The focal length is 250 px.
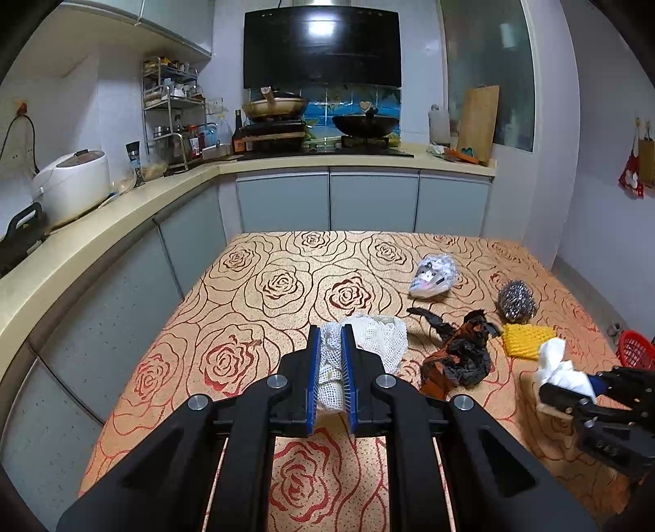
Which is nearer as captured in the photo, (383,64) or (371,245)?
(371,245)

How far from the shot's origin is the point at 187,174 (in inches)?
29.35

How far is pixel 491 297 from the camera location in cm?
31.6

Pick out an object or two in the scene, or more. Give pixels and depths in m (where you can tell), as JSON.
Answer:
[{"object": "rice cooker", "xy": [73, 184]}, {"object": "white foam net sleeve", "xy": [378, 335]}, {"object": "table", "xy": [253, 294], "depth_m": 0.339}, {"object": "kitchen counter", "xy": [123, 220], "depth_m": 0.361}]

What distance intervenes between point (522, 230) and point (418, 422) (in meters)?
1.07

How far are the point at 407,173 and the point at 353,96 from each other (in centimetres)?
69.2

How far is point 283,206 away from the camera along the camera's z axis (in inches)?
37.99

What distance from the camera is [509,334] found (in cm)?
23.4

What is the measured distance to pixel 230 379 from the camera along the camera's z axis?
0.719 ft

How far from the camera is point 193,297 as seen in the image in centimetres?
33.2

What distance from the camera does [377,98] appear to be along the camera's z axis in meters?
1.20

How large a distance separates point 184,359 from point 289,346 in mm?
121

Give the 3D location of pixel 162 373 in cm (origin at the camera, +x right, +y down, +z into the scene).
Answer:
(-17.8, 11.0, 21.5)

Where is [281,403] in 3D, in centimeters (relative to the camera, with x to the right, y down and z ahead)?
(-1.4, 4.1, 7.1)

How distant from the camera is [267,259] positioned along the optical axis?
0.42 m

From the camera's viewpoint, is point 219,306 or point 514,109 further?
point 514,109

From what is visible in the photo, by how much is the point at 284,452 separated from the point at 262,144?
47.80 inches

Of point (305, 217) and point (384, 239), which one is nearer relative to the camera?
point (384, 239)
